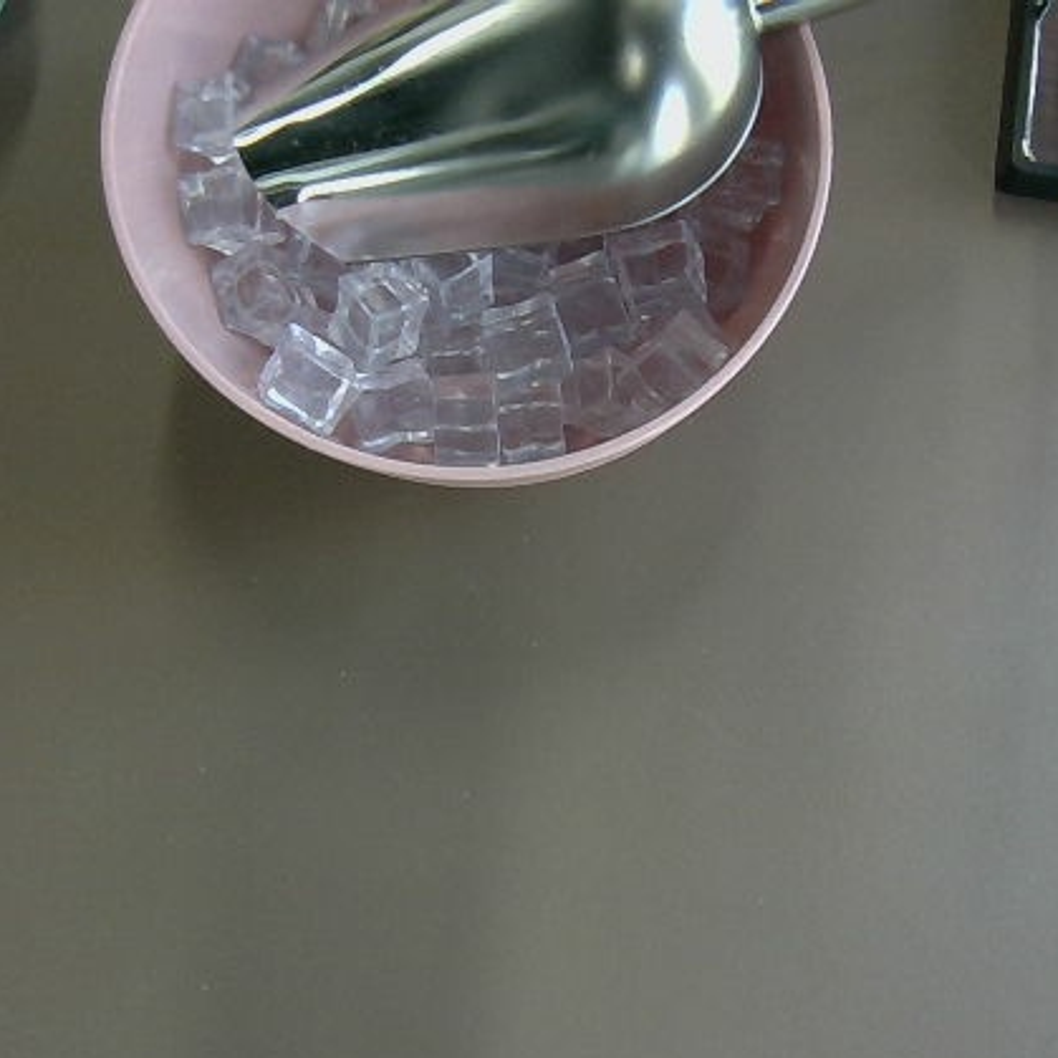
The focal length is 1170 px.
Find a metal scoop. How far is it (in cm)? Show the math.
Location: (470, 124)
Edge pixels: (238, 146), (759, 94)
Apparent size = √((759 − 238)² + (146 − 94)²) = 524 px
True size ≈ 14.8 cm
Depth = focal length × true size / apparent size = 1170 × 14.8 / 524 = 33.0 cm
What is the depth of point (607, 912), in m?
0.383
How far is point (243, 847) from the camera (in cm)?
38.1
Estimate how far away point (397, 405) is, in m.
0.350
